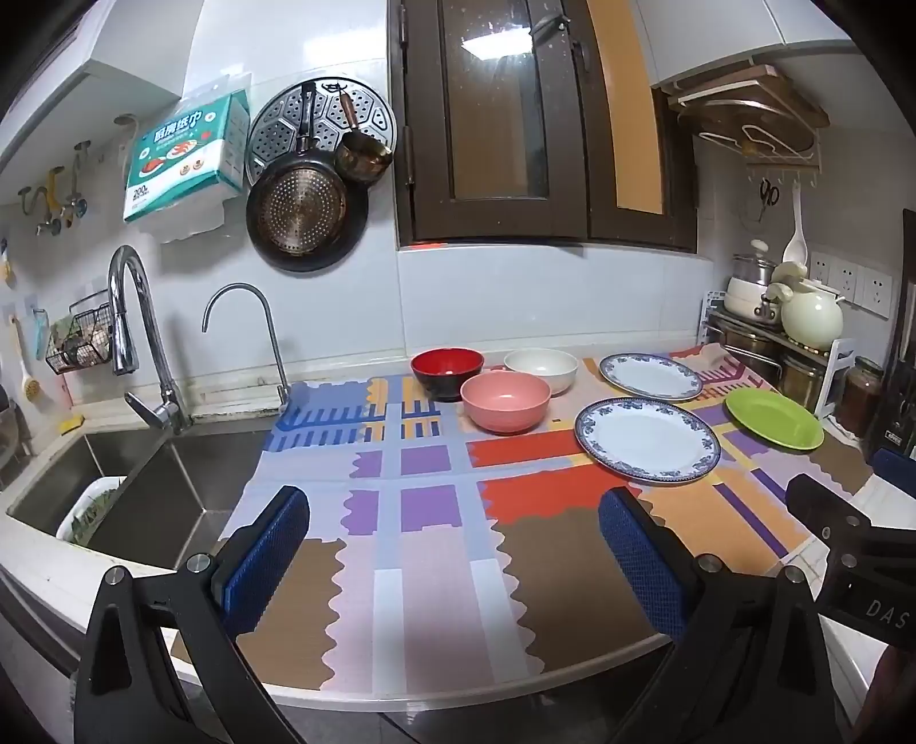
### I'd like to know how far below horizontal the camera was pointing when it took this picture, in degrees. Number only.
22

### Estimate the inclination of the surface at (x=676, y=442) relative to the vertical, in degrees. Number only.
85

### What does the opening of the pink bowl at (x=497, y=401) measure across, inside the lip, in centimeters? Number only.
11.9

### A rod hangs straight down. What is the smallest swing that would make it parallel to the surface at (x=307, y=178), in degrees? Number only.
2

